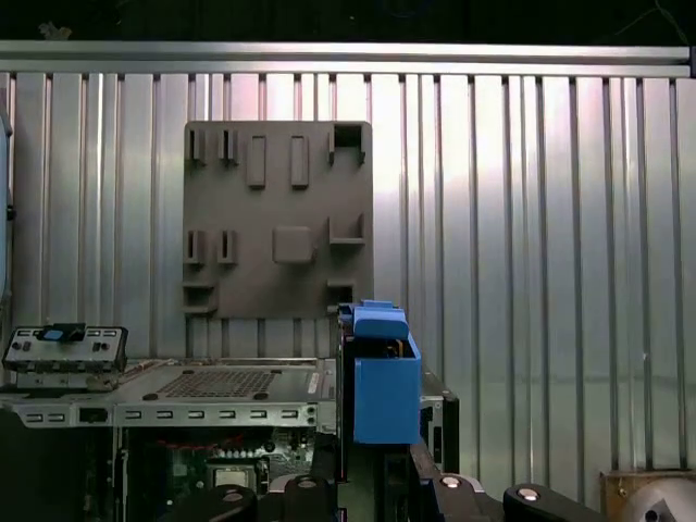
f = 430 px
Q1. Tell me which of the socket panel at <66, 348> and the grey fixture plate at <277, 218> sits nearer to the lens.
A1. the socket panel

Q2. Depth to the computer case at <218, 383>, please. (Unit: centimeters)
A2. 36 centimeters

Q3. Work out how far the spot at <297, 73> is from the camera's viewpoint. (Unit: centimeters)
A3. 49 centimeters

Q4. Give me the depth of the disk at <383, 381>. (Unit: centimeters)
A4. 12 centimeters

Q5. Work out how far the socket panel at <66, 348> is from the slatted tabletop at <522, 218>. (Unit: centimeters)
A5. 46 centimeters

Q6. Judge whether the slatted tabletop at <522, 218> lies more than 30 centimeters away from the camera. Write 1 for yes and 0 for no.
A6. 1

